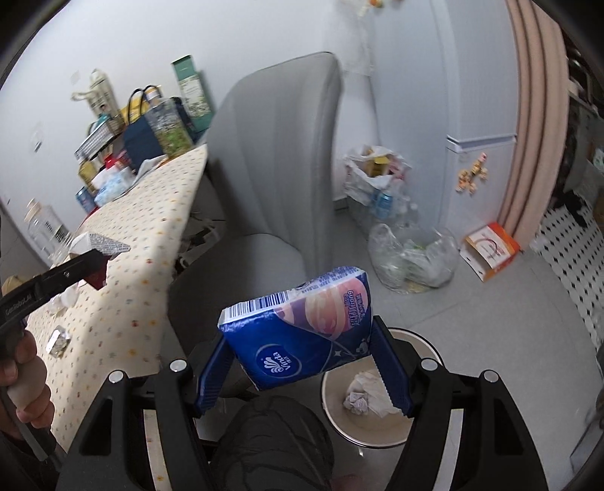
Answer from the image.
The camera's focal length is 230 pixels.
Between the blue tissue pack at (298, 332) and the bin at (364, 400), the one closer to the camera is the blue tissue pack.
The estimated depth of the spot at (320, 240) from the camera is 37 cm.
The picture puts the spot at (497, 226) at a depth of 85 cm.
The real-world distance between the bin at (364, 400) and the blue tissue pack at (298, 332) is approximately 57 cm.
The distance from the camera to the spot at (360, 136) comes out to 104 cm.
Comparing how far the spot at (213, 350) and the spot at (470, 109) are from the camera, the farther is the spot at (470, 109).
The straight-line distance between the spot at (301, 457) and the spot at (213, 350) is 28 cm.
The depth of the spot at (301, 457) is 23 cm.
